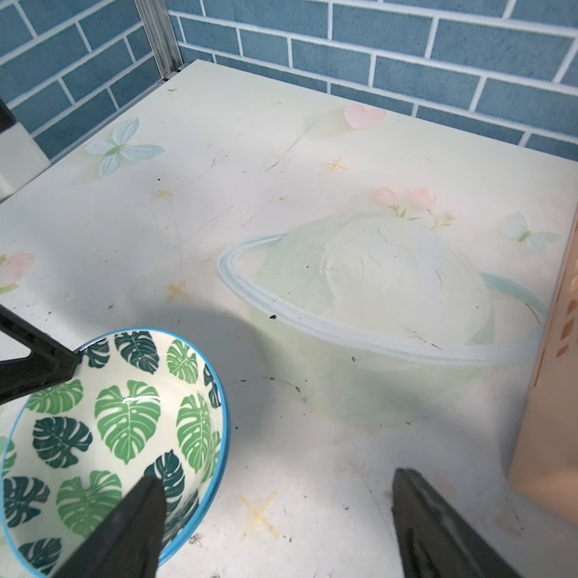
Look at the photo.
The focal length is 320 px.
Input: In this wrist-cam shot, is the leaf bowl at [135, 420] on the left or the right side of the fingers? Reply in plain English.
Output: Relative to my fingers, the leaf bowl at [135, 420] is on my left.
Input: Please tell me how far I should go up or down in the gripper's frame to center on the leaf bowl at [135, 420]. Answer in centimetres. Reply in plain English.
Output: The gripper's vertical error to the leaf bowl at [135, 420], expressed in its own frame, is 8.1 cm down.
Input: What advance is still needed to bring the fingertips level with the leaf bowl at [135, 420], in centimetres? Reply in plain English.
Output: The approach-axis offset between the TCP and the leaf bowl at [135, 420] is 10.1 cm.
